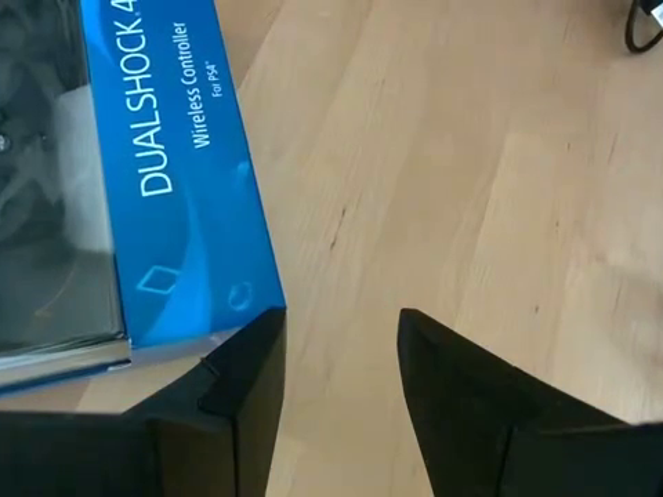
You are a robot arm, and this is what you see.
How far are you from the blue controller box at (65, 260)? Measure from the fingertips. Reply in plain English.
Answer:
Approximately 10.6 centimetres.
